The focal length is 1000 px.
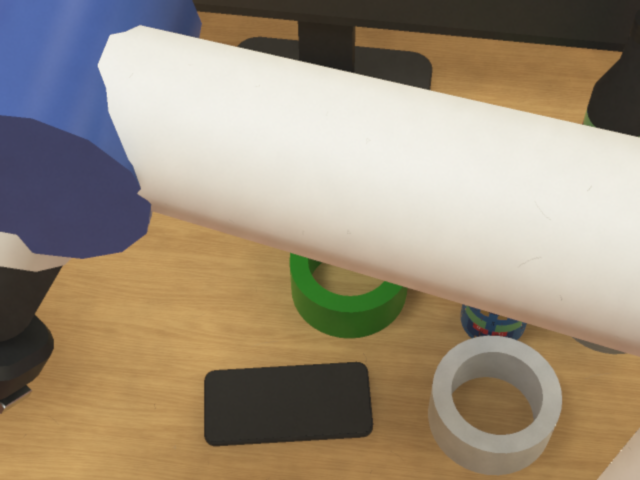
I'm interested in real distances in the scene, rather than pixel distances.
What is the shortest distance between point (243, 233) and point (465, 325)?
0.561 metres

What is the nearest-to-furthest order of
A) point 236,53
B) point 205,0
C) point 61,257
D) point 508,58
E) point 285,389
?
point 236,53, point 61,257, point 285,389, point 205,0, point 508,58

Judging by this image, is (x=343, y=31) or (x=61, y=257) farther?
(x=343, y=31)

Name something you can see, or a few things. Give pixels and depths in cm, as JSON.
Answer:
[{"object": "phone", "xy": [287, 404], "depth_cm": 87.6}]

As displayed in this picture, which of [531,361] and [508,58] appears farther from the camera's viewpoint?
[508,58]

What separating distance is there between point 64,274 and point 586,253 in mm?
729

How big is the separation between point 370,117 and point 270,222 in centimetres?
5.3

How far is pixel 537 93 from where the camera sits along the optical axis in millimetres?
1087

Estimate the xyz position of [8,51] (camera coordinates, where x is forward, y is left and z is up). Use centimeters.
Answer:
(37.3, 11.6, 7.0)

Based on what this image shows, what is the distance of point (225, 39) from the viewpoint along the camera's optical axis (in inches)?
44.83

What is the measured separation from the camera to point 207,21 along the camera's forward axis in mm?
1155

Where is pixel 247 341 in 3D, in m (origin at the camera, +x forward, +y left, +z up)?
(0.921, 0.066, -0.093)

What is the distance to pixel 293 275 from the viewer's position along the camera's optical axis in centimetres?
90.3

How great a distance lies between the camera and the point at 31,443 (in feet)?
2.844

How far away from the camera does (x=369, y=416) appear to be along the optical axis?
86.9 cm

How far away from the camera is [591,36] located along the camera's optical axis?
3.085 ft

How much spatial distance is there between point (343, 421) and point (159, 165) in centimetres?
53.6

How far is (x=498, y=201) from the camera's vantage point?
322 millimetres
